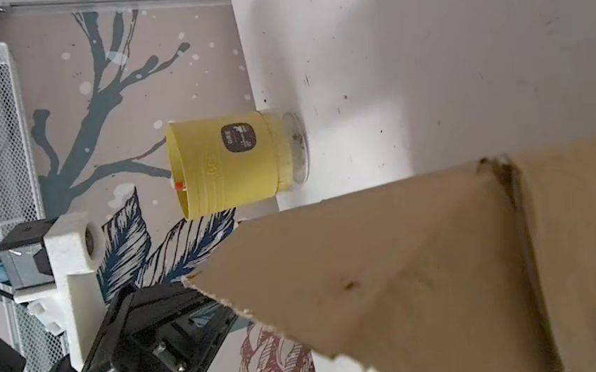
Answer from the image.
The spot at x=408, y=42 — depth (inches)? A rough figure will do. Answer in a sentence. The distance from the camera to the spot at x=408, y=42 is 15 in.
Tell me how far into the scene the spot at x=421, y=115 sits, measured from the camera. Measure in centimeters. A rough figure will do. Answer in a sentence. The camera sees the spot at x=421, y=115 at a depth of 38 cm.
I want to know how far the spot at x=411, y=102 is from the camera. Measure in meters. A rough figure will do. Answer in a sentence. Along the camera's viewing axis, the spot at x=411, y=102 is 0.39 m out.
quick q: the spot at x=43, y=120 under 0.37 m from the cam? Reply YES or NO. NO.
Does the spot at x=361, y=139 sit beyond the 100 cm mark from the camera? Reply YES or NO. NO.
